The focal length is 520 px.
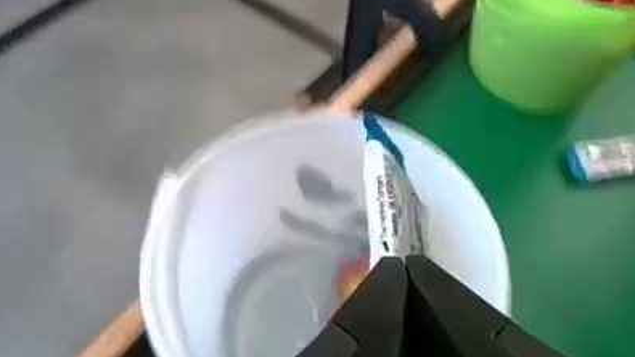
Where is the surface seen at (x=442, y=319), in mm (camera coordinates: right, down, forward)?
(18, 21, 74)

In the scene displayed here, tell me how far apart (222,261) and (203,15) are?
1.591 metres

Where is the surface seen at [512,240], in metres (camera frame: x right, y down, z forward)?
(0.132, 0.042, 0.343)

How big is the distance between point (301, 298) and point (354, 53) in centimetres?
26.2

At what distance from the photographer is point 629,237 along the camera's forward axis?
345 mm

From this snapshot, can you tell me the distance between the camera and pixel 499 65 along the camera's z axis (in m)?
0.390

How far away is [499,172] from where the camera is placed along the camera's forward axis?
372 mm

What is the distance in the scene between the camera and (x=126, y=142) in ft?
4.761

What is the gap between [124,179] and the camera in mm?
1388

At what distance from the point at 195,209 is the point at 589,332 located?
0.816 ft

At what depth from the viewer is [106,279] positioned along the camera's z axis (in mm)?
1241

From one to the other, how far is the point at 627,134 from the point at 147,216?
1.158 meters

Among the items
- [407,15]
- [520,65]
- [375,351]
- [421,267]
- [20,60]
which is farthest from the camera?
[20,60]

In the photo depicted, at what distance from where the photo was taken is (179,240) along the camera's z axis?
0.763 feet

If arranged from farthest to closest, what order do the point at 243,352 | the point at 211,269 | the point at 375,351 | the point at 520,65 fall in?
the point at 520,65, the point at 243,352, the point at 211,269, the point at 375,351

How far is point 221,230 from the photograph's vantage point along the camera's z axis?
0.266 metres

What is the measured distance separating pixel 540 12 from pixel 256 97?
49.94 inches

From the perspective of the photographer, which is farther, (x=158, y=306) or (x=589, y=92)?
(x=589, y=92)

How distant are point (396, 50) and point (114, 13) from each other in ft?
5.043

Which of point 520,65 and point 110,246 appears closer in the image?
point 520,65

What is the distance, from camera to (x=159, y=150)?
4.717 feet

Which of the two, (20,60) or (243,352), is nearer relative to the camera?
(243,352)

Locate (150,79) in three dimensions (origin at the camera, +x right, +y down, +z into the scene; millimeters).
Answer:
(-485, -288, 1573)
